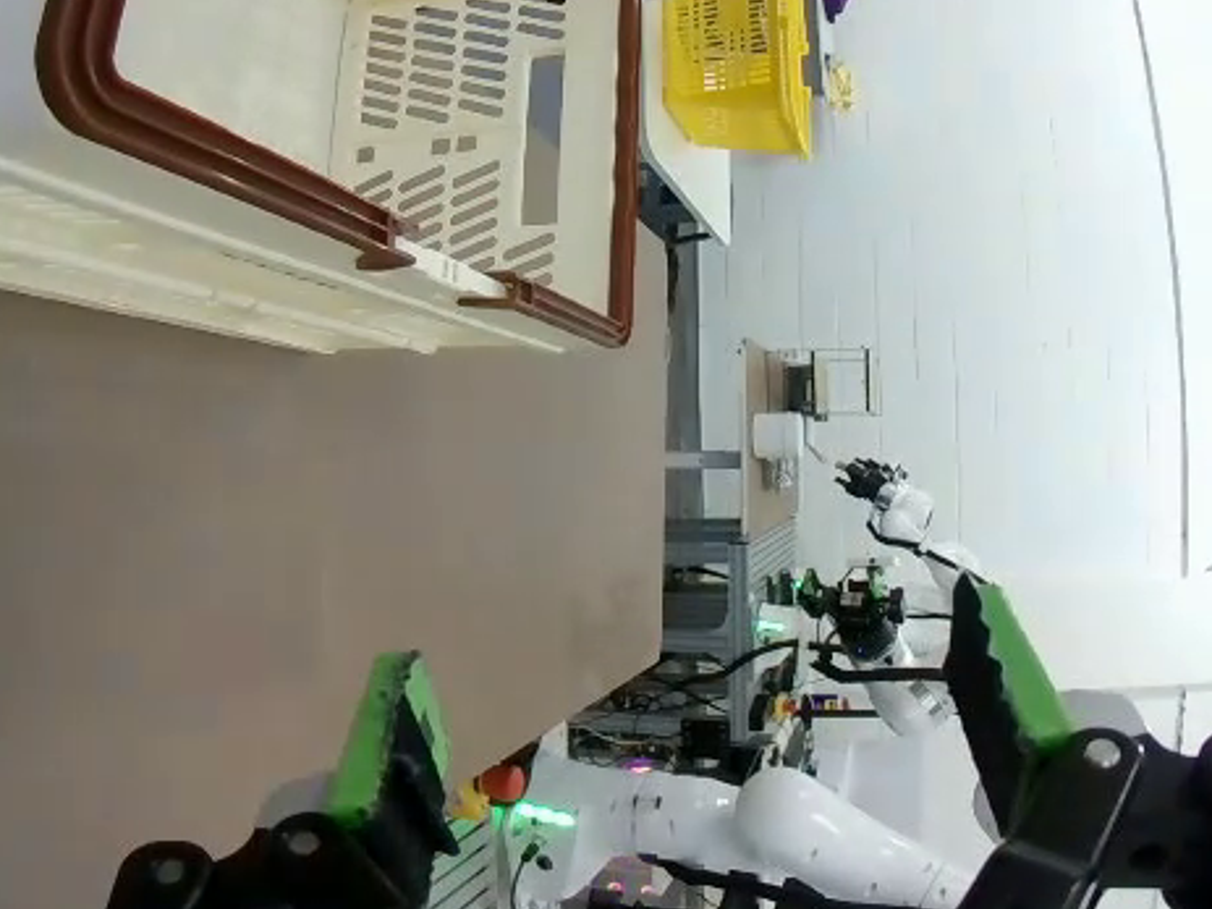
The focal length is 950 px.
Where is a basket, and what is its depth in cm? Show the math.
Pixel: (736, 37)
Edge pixels: (666, 64), (802, 64)
Apparent span = 802 - 666 = 136 px
Real span: about 21.1 cm
Depth = focal length * real span / apparent span = 950 * 21.1 / 136 = 147.4 cm
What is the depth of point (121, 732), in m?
0.389
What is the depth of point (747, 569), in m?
2.751
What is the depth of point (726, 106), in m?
1.418
